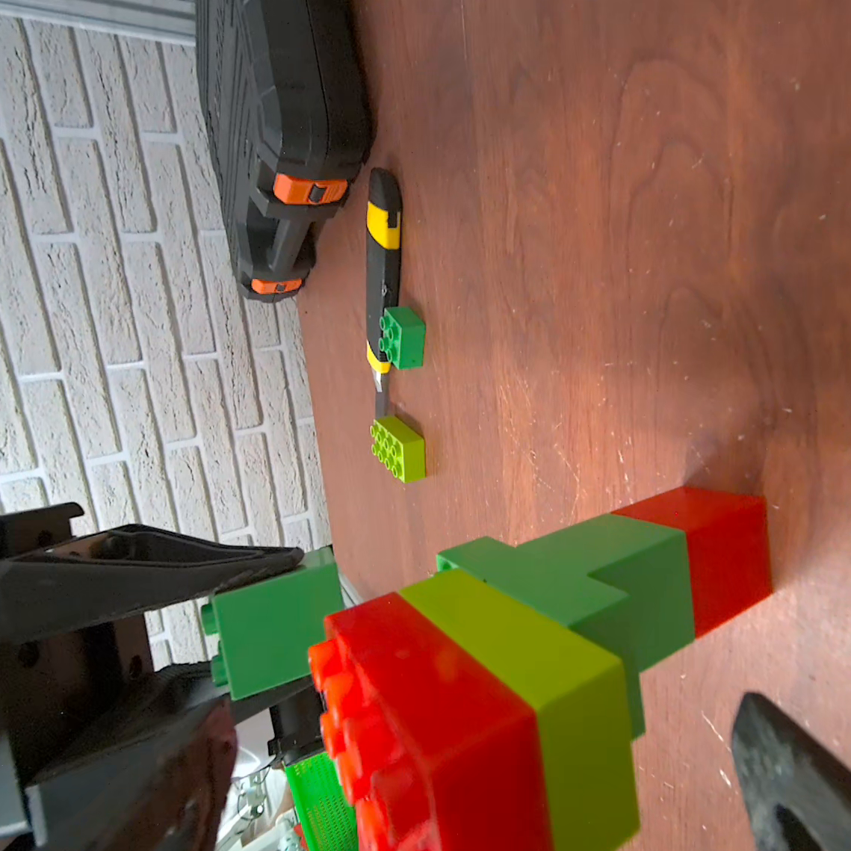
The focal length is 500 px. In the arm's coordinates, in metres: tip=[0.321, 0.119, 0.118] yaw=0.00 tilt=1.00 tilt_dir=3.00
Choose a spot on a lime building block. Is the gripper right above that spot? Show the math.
Lime building block: pixel (539, 645)
Going straight down, the gripper lands at: (628, 647)
Gap right in the picture ≈ -0.004 m
Gap up in the picture ≈ 0.009 m
Picture right, in the arm's axes = (cos(yaw), sin(yaw)) = (cos(0.00), sin(0.00)) = (1.000, 0.000)
Picture up, in the arm's axes = (-sin(yaw), cos(yaw)) = (0.000, 1.000)
Move = gap right × picture right + gap up × picture up = -0.004 × (1.000, 0.000) + 0.009 × (0.000, 1.000) = (-0.004, 0.009) m
Goal = tip + move = (0.321, 0.119) + (-0.004, 0.009) = (0.317, 0.128) m
Distance to move = √((-0.004)² + 0.009²) = 0.010 m
Lined up (within 0.02 m)? 0.010 < 0.02, so yes
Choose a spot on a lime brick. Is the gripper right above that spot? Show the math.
Lime brick: pixel (397, 449)
Going straight down, the gripper lands at: (628, 647)
Gap right in the picture ≈ -0.283 m
Gap up in the picture ≈ -0.057 m (measured in the arm's xy plane; from this camera angle, the point appears above the landing spot)
Picture right, in the arm's axes = (cos(yaw), sin(yaw)) = (cos(0.00), sin(0.00)) = (1.000, 0.000)
Picture up, in the arm's axes = (-sin(yaw), cos(yaw)) = (0.000, 1.000)
Move = gap right × picture right + gap up × picture up = -0.283 × (1.000, 0.000) + (-0.057) × (0.000, 1.000) = (-0.283, -0.057) m
Goal = tip + move = (0.321, 0.119) + (-0.283, -0.057) = (0.038, 0.062) m
Distance to move = √((-0.283)² + (-0.057)²) = 0.289 m
Lined up (within 0.02 m)? 0.289 ≥ 0.02, so no
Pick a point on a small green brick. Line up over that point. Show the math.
Small green brick: pixel (405, 337)
Going straight down, the gripper lands at: (628, 647)
Gap right in the picture ≈ -0.261 m
Gap up in the picture ≈ 0.026 m
Picture right, in the arm's axes = (cos(yaw), sin(yaw)) = (cos(0.00), sin(0.00)) = (1.000, 0.000)
Picture up, in the arm's axes = (-sin(yaw), cos(yaw)) = (0.000, 1.000)
Move = gap right × picture right + gap up × picture up = -0.261 × (1.000, 0.000) + 0.026 × (0.000, 1.000) = (-0.261, 0.026) m
Goal = tip + move = (0.321, 0.119) + (-0.261, 0.026) = (0.060, 0.145) m
Distance to move = √((-0.261)² + 0.026²) = 0.262 m
Already lined up (within 0.02 m)? 0.262 ≥ 0.02, so no
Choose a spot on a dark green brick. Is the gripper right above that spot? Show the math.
Dark green brick: pixel (278, 621)
Going straight down, the gripper lands at: (628, 647)
Gap right in the picture ≈ -0.077 m
Gap up in the picture ≈ -0.018 m (measured in the arm's xy plane; from this camera angle, the point appears above the landing spot)
Picture right, in the arm's axes = (cos(yaw), sin(yaw)) = (cos(0.00), sin(0.00)) = (1.000, 0.000)
Picture up, in the arm's axes = (-sin(yaw), cos(yaw)) = (0.000, 1.000)
Move = gap right × picture right + gap up × picture up = -0.077 × (1.000, 0.000) + (-0.018) × (0.000, 1.000) = (-0.077, -0.018) m
Goal = tip + move = (0.321, 0.119) + (-0.077, -0.018) = (0.244, 0.101) m
Distance to move = √((-0.077)² + (-0.018)²) = 0.079 m
Lined up (within 0.02 m)? 0.079 ≥ 0.02, so no
